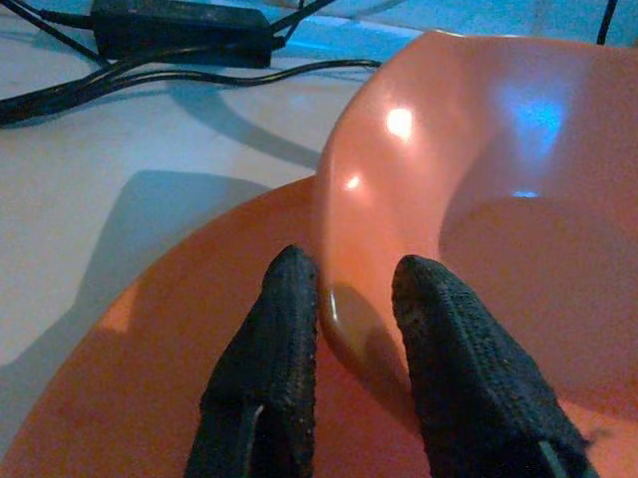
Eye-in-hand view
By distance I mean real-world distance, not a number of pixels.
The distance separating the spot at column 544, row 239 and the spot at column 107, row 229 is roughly 19.0 cm.
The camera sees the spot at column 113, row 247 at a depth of 17.3 cm.
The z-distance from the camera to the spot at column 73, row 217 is 18.2 cm.
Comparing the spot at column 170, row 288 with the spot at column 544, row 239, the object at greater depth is the spot at column 544, row 239.
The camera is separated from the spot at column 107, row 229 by 18.0 cm.
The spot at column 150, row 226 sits 18.6 cm from the camera.
